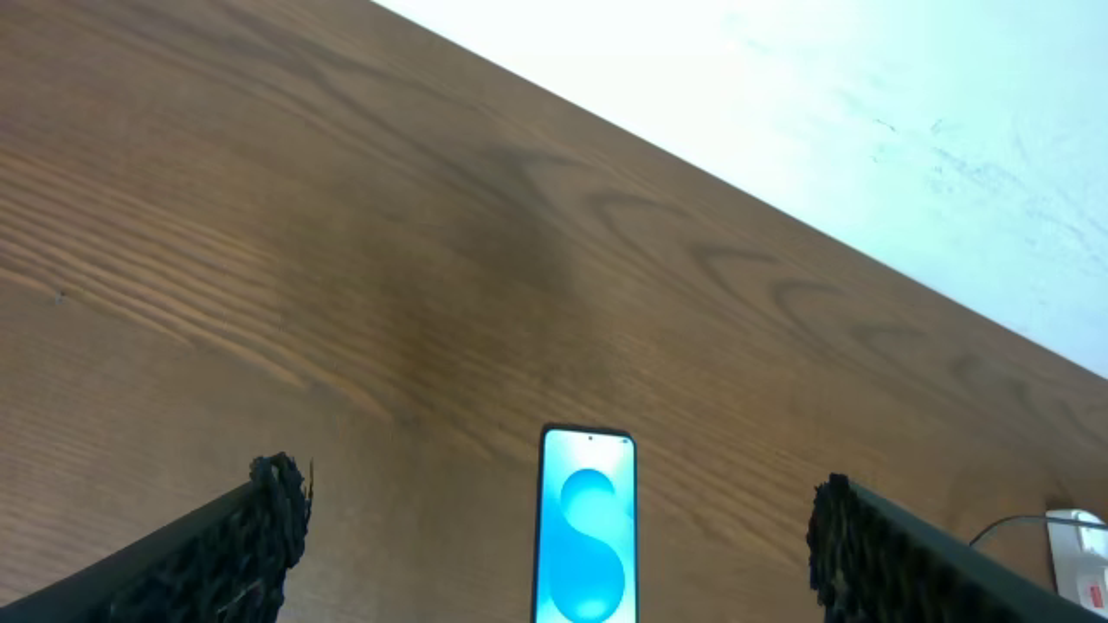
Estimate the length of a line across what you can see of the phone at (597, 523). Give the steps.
True size: about 7.4 cm
Edges: (537, 523), (636, 523)
Size in the image = 636 - 537 = 99 px
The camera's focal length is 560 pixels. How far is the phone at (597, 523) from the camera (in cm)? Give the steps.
Depth = focal length * true size / size in the image = 560 * 7.4 / 99 = 41.9 cm
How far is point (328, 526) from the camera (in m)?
0.350
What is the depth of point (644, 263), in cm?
51.4
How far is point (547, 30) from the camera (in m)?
0.498
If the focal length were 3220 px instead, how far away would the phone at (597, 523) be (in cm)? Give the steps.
Depth = focal length * true size / size in the image = 3220 * 7.4 / 99 = 240.7 cm
